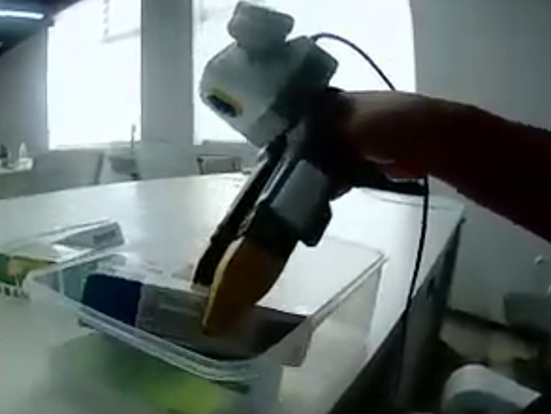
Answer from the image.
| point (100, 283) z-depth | 184 millimetres |
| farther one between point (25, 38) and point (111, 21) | point (25, 38) |
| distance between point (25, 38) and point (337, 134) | 5498 millimetres |
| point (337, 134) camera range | 225 millimetres |
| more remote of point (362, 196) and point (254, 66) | point (362, 196) |
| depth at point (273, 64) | 225 millimetres |
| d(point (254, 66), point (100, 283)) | 149 millimetres |
